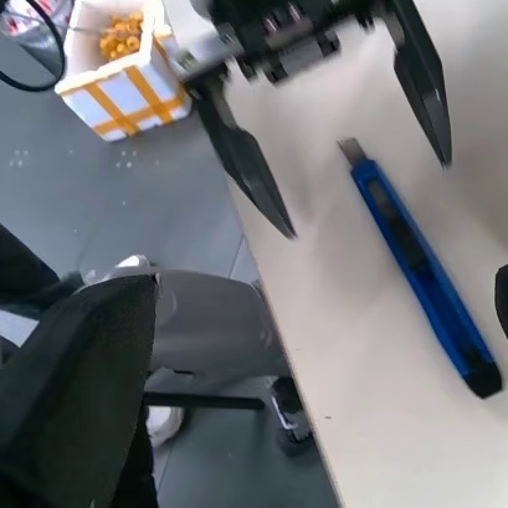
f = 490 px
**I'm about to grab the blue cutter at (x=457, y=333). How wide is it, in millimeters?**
16 mm

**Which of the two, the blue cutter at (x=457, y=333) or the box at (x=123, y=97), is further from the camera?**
the box

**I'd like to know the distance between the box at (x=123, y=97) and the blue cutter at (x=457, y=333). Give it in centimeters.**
131.3 cm

